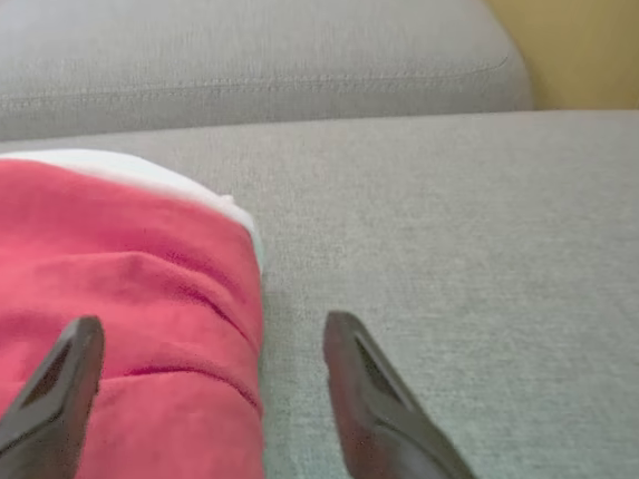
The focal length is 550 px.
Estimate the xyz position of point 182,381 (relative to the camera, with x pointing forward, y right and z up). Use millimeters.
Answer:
(121, -31, -33)

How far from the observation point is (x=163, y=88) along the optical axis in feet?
1.463

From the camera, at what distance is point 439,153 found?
294mm

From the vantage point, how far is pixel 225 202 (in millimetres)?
172

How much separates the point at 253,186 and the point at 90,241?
114 millimetres

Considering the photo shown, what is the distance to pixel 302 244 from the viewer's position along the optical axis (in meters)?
0.219

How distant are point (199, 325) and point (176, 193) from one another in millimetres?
46

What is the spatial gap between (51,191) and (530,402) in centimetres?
15.3

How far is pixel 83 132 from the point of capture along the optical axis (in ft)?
1.453

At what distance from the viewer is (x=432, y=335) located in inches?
7.31

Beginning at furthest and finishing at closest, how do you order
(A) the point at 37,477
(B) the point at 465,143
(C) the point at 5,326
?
1. (B) the point at 465,143
2. (C) the point at 5,326
3. (A) the point at 37,477

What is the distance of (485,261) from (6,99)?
41.0 centimetres

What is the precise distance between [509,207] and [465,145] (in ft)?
0.207

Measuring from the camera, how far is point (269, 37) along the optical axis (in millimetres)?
477

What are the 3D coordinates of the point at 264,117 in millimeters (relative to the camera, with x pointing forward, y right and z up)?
(456, -45, 99)

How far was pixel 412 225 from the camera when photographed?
235 mm

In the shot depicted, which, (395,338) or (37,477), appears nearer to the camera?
(37,477)

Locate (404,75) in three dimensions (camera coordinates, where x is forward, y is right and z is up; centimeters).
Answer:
(46.6, 6.4, 12.8)

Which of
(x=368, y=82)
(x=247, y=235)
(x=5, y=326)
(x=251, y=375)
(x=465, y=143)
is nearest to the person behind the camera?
(x=5, y=326)

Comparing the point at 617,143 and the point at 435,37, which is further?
the point at 435,37

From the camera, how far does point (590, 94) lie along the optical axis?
51.6 cm

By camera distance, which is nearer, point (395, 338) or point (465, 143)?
point (395, 338)

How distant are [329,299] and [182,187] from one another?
65mm
